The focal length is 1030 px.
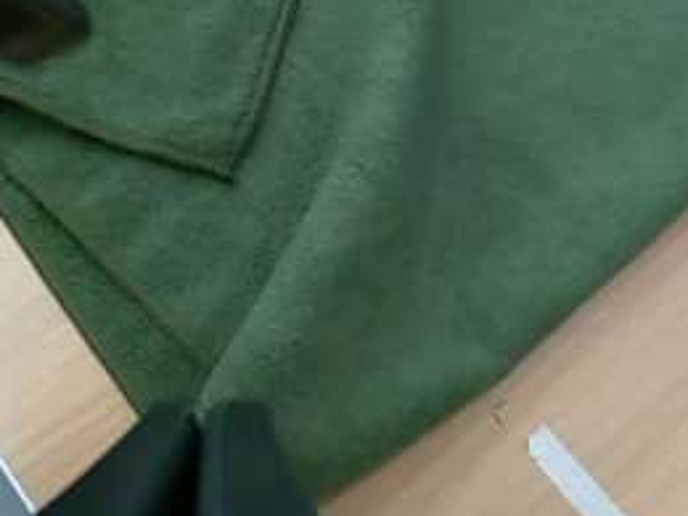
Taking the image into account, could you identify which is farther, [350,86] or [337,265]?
[350,86]

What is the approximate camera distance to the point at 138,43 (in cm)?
40.4

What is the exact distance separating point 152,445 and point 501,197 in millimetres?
302

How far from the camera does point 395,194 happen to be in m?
0.362

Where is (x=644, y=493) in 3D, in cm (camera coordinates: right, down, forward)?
(10.0, 7.8, 35.2)

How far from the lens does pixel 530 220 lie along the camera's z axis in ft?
1.272

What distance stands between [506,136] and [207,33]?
127 mm

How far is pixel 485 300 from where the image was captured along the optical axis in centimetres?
37.0

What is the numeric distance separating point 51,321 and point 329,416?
0.340 ft

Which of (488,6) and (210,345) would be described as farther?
(488,6)

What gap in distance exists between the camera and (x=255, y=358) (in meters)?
0.317

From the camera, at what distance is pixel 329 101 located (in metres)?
0.405

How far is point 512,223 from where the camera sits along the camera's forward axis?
38.6 centimetres

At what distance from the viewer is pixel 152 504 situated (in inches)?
3.55

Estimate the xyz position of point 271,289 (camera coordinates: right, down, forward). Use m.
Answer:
(-0.023, 0.010, 0.328)

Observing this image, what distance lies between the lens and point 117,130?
382mm

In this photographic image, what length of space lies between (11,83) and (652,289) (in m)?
0.252

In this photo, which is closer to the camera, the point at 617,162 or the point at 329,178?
the point at 329,178

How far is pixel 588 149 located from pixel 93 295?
198mm

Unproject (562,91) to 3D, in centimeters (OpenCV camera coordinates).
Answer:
(9.0, -6.9, 41.9)
